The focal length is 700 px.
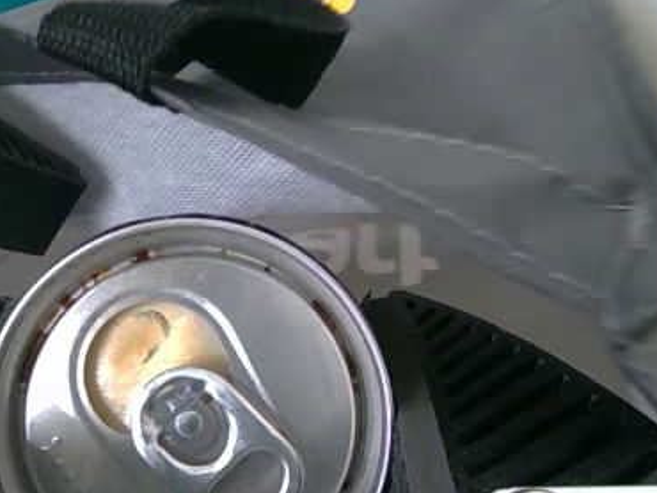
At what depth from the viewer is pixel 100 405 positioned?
3.48 inches

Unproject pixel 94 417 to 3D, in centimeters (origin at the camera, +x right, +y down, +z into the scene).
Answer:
(-3.1, 2.2, 8.8)

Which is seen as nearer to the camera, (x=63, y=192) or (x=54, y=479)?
(x=54, y=479)

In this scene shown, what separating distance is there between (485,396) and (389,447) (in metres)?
0.014

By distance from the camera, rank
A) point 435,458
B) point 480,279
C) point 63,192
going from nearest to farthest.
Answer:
point 435,458 < point 63,192 < point 480,279

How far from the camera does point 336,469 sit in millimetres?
90

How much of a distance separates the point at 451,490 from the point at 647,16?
1.279 feet

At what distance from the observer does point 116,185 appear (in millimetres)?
169

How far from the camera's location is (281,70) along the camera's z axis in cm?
14.8

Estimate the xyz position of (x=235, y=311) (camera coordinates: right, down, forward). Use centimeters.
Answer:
(-1.3, 0.9, 9.2)

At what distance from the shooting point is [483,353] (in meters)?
0.098

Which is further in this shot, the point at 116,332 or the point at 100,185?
the point at 100,185

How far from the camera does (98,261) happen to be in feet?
0.298

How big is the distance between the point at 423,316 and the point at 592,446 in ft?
0.109

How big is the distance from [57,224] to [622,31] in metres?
0.366

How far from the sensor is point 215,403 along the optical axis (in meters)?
0.088

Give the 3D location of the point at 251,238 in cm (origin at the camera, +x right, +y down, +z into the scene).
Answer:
(-1.0, -0.1, 9.3)

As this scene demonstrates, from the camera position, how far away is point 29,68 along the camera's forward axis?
15.4 cm

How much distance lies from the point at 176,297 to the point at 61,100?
0.089 metres

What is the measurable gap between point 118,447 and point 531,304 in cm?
31.5

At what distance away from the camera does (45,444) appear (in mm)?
87

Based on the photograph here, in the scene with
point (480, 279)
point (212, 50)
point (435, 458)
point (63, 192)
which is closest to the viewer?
point (435, 458)
